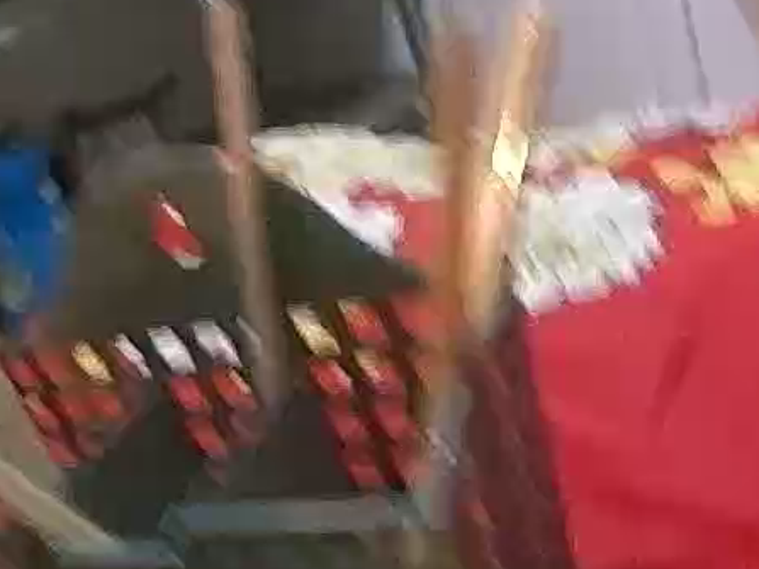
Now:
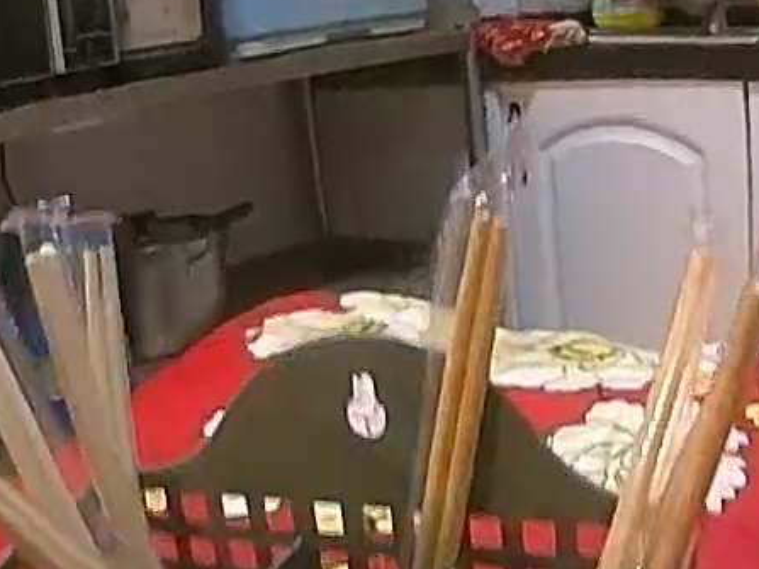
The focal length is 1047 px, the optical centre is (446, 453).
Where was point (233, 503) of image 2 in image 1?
[82, 353]
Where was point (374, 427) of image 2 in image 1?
[189, 251]
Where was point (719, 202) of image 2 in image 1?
out of view
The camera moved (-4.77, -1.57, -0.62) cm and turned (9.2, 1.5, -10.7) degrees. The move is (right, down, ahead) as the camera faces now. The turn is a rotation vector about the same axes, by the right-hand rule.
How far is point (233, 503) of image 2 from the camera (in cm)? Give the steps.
Match in image 1: (82, 353)
Lens distortion: too large to triangulate
Depth ≈ 30.4 cm
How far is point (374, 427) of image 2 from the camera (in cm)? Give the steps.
Match in image 1: (189, 251)
Lens distortion: too large to triangulate
Depth ≈ 27.1 cm
